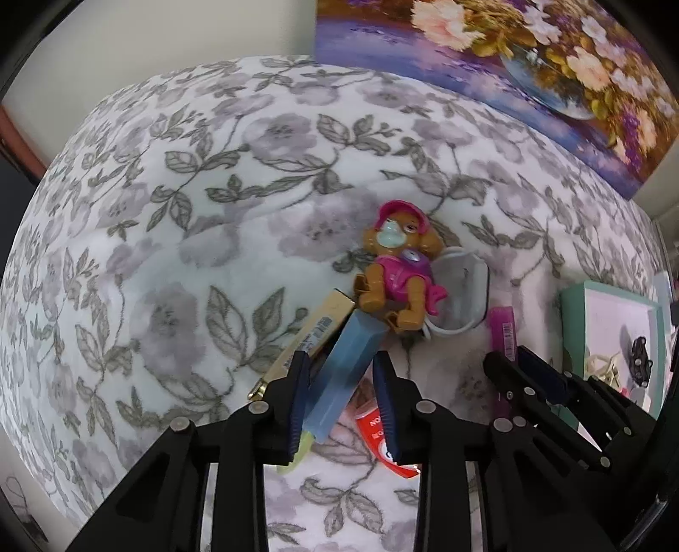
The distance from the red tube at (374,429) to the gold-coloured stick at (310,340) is 6.0 cm.
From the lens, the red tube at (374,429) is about 12.5 cm away.
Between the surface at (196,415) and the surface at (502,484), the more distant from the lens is the surface at (196,415).
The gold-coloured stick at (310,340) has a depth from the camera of 13.2 cm.
